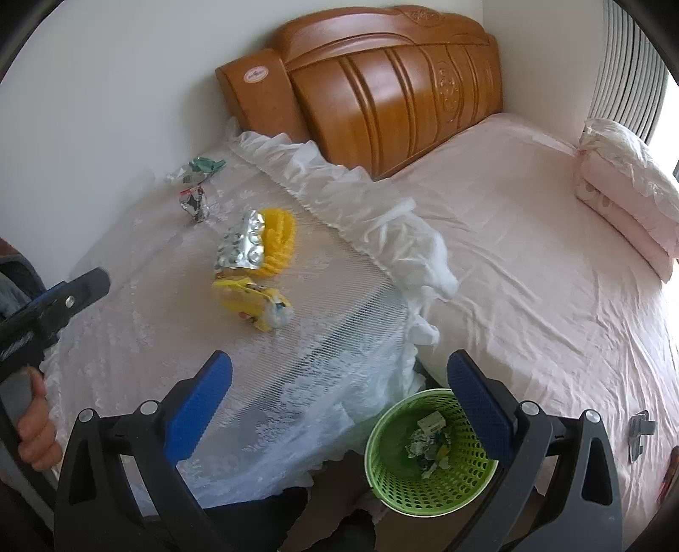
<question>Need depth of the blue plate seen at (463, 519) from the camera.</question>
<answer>I can't see the blue plate here.</answer>
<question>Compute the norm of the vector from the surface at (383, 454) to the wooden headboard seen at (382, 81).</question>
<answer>102 centimetres</answer>
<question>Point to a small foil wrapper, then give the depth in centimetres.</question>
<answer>(194, 203), 35 centimetres</answer>
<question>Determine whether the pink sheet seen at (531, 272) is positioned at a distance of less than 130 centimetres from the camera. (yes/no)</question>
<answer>Yes</answer>
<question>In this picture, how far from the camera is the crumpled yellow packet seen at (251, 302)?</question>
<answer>24 centimetres</answer>
